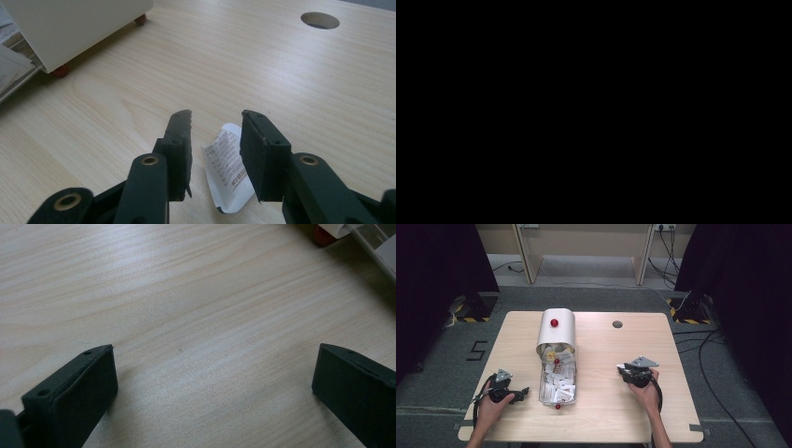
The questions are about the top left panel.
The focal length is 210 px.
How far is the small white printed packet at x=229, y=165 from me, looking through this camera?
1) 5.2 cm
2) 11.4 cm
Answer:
2
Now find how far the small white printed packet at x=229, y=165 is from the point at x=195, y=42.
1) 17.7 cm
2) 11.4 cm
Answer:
1
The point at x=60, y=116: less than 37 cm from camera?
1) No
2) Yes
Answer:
2
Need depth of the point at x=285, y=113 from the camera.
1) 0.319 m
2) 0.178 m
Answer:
2
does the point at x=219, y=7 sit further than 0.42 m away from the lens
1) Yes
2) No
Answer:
2
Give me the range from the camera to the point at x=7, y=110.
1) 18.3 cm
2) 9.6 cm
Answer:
1
